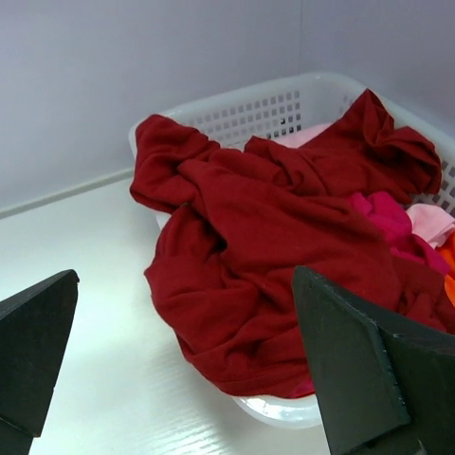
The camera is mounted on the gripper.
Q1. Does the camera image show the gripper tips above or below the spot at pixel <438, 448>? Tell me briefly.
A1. The gripper tips appear above the spot at pixel <438, 448> in the camera image.

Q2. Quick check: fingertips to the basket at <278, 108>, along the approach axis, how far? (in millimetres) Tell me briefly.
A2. Roughly 324 mm.

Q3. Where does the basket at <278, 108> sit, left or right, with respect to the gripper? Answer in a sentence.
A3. Pretty sure it's right.

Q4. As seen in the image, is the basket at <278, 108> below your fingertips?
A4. No.

